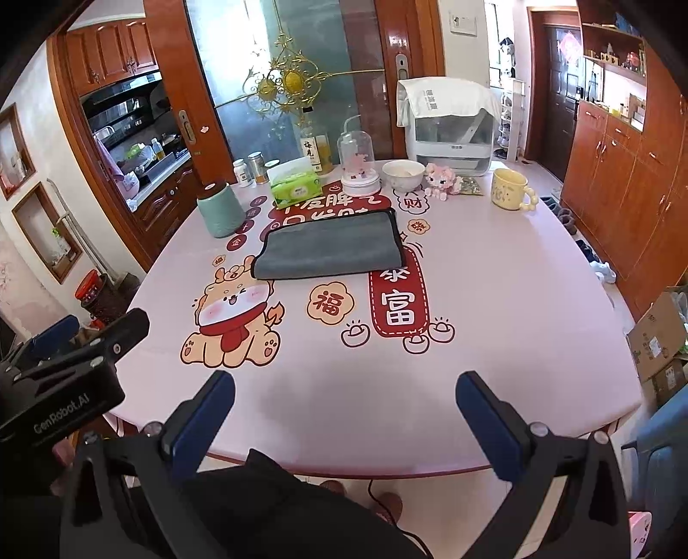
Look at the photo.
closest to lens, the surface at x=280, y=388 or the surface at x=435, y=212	The surface at x=280, y=388
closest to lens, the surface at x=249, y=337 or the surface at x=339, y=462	The surface at x=339, y=462
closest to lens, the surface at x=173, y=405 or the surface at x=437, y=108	The surface at x=173, y=405
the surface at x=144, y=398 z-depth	366 millimetres
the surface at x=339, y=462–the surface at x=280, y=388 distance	138 millimetres
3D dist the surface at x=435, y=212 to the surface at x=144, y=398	749 millimetres
